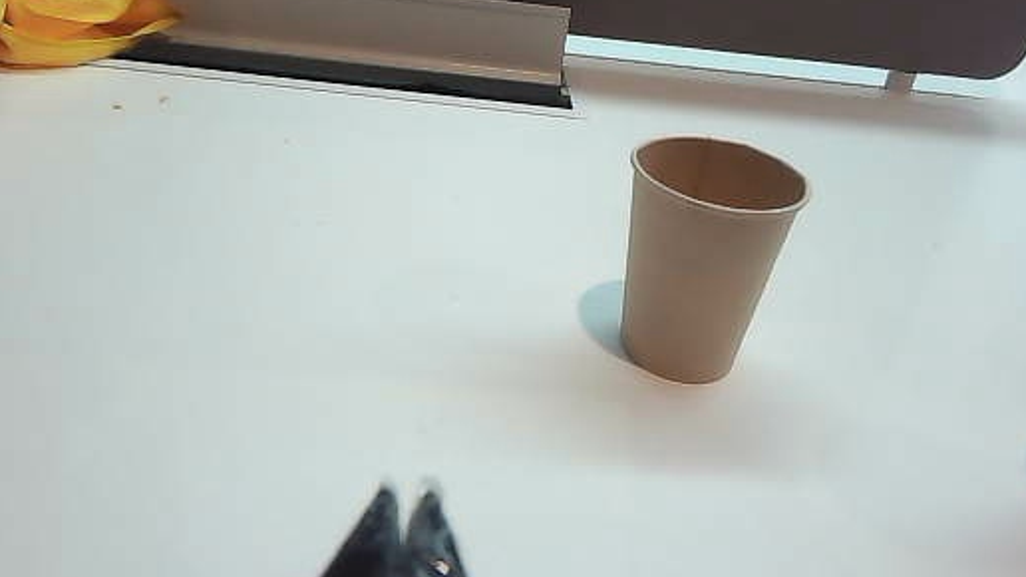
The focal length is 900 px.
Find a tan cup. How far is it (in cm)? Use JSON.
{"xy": [710, 233], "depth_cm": 35.7}
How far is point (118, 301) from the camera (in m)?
0.404
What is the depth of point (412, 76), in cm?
71.3
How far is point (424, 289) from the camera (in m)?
0.441
